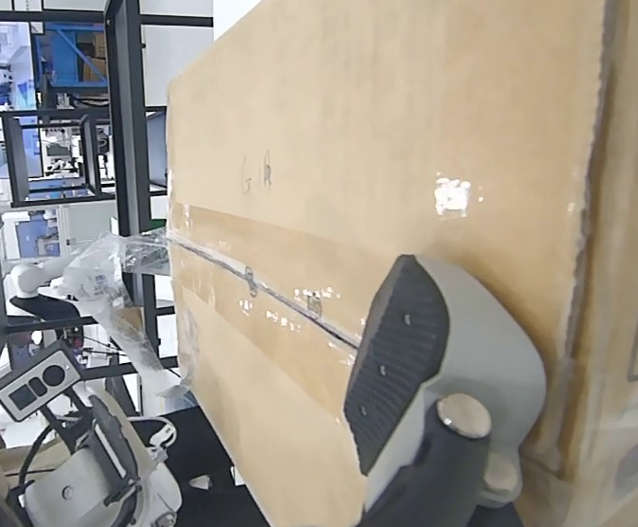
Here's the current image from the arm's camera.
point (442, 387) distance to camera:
0.088 m
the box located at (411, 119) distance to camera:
0.117 m
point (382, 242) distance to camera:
0.133 m
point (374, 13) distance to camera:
0.123 m
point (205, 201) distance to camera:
0.274 m
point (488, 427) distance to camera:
0.083 m
